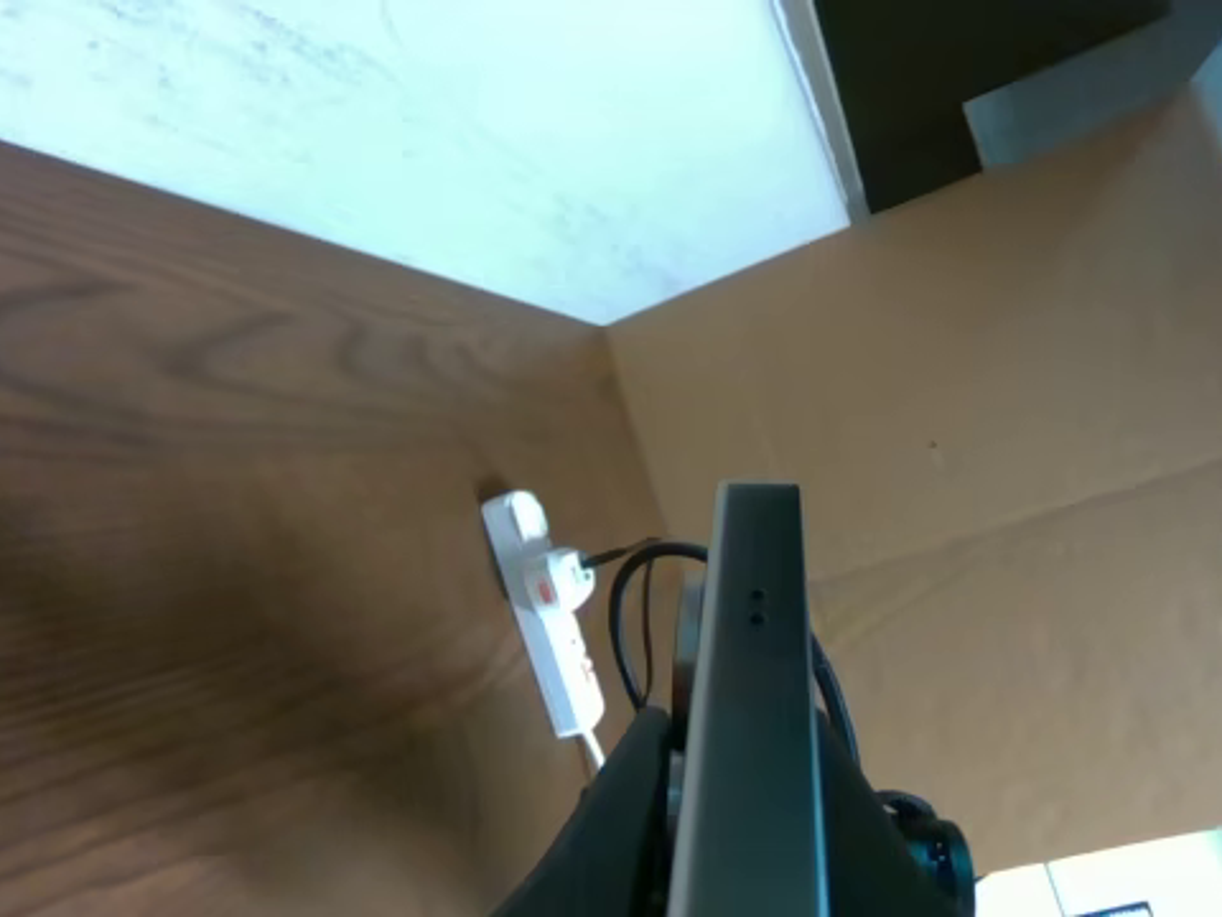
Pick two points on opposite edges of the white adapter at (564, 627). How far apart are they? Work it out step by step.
True size: about 20.6 cm
Endpoints: (518, 492), (597, 721)
Apparent size = sqrt((597 - 518)^2 + (721 - 492)^2) = 242 px
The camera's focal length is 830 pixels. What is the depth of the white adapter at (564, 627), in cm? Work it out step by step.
Depth = focal length * true size / apparent size = 830 * 20.6 / 242 = 70.7 cm
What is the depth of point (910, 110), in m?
0.88
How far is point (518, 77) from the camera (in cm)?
47.5
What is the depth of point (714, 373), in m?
1.08
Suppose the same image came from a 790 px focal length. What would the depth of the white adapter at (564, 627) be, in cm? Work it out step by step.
Depth = focal length * true size / apparent size = 790 * 20.6 / 242 = 67.2 cm
